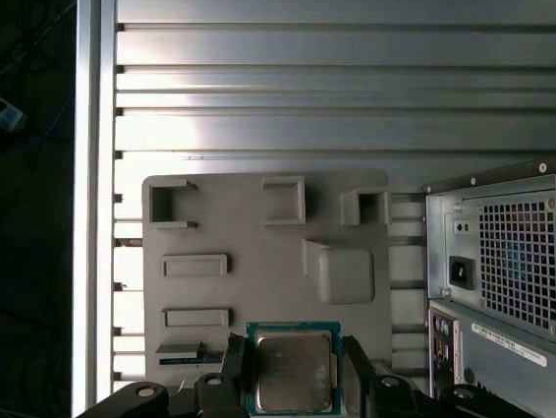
1. Tell me the distance from the viewpoint to the point at (x=271, y=404).
14.6 cm
2. Which would the camera see as farther away: the point at (x=48, y=66) or the point at (x=412, y=128)?
The point at (x=48, y=66)
3. Which one's nearer, the point at (x=33, y=217) or the point at (x=404, y=135)?
The point at (x=404, y=135)
4. Depth reading at the point at (x=190, y=173)?
35.0 cm
5. I'm wondering how far the point at (x=110, y=6) is from the point at (x=33, y=217).
100.5 cm
6. Need depth of the point at (x=110, y=6) from the camera.
35.1 cm
7. Measure the straight-line distance from the point at (x=412, y=128) to the point at (x=48, y=66).
121.1 cm
